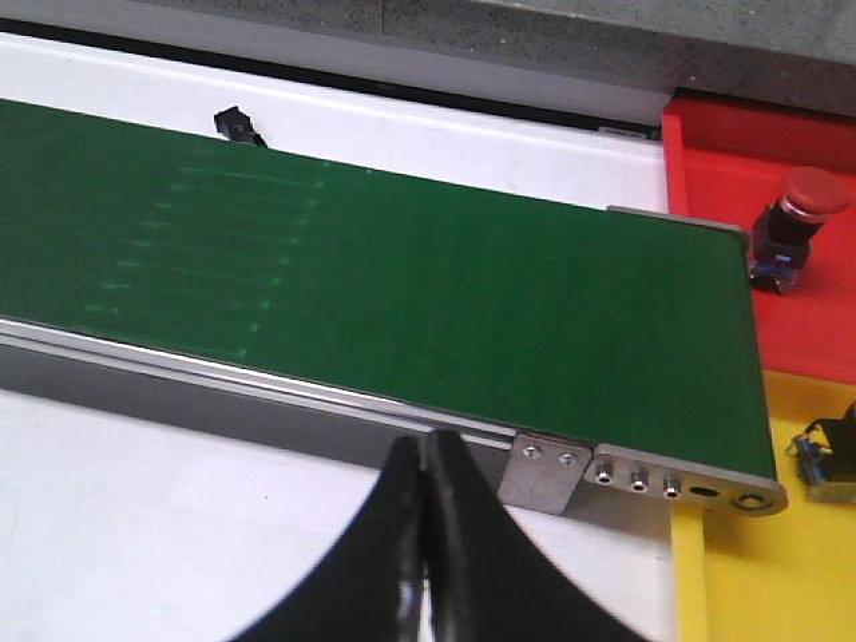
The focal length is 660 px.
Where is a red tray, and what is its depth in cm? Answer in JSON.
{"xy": [749, 175], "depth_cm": 49.7}
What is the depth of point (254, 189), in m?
0.362
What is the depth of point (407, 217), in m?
0.355
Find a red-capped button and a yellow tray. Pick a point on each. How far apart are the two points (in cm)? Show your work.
Red-capped button: at (792, 228), depth ≈ 38.7 cm
Yellow tray: at (749, 589), depth ≈ 30.7 cm
Gap in the image plane ≈ 18.7 cm
Depth gap = 38.7 - 30.7 = 8.0 cm
Distance = sqrt(gap in the image plane^2 + depth gap^2) = sqrt(18.7^2 + 8.0^2) = 20.3 cm
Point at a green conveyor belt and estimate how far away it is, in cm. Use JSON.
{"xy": [403, 296], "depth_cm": 32.1}
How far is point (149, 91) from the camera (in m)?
0.530
